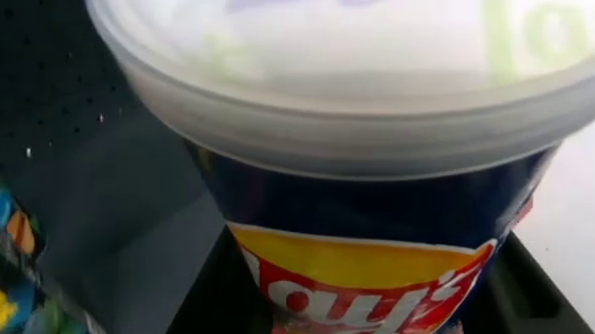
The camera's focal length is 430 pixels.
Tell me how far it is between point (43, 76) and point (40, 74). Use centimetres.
Just about 0.2 centimetres.
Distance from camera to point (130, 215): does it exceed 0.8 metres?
No
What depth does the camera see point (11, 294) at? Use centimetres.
Depth: 20.3 centimetres.
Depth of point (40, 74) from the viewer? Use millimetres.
Approximately 416 millimetres.
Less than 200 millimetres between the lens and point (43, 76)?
No
